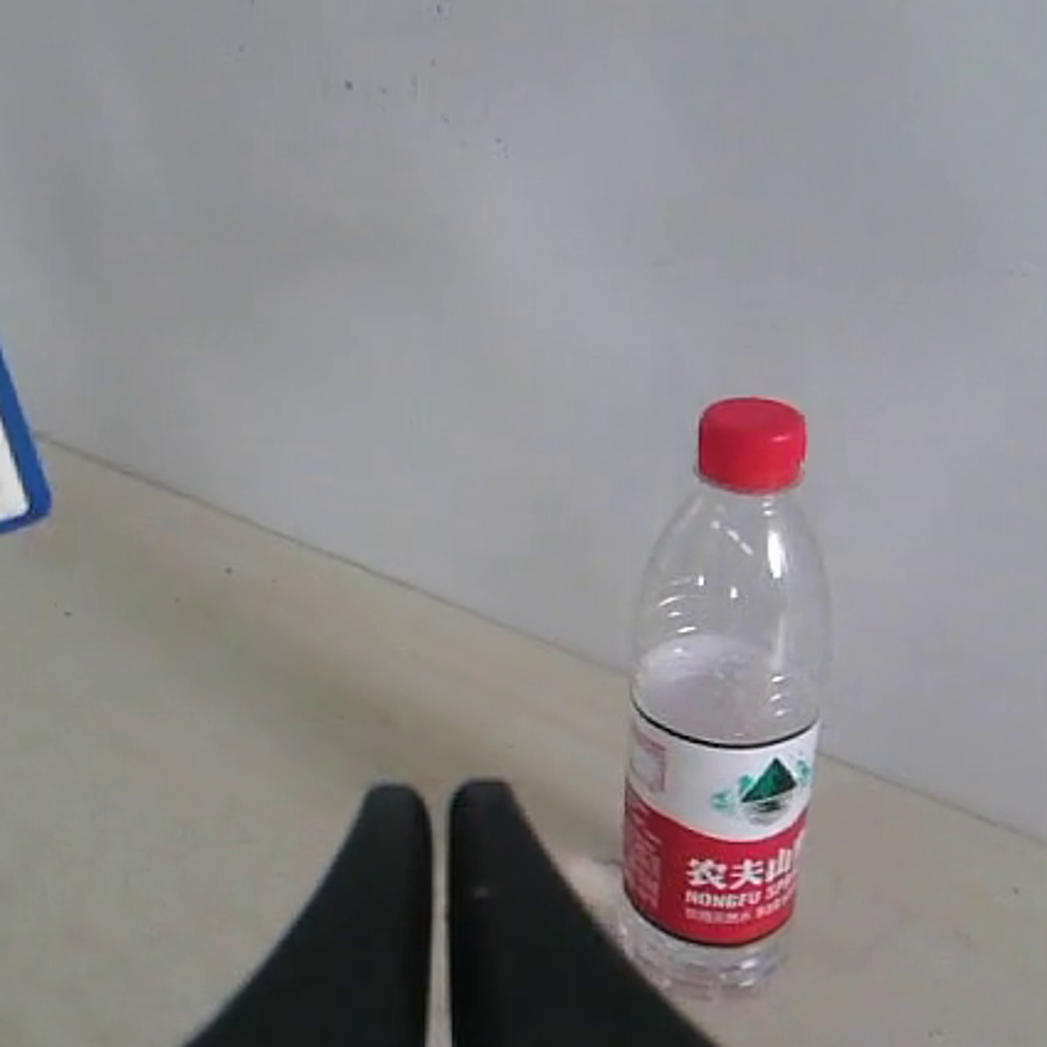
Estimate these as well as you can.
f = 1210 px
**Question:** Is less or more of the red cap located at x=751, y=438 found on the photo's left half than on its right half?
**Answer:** Less

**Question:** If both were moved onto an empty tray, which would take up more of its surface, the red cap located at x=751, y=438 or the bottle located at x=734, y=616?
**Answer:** The bottle

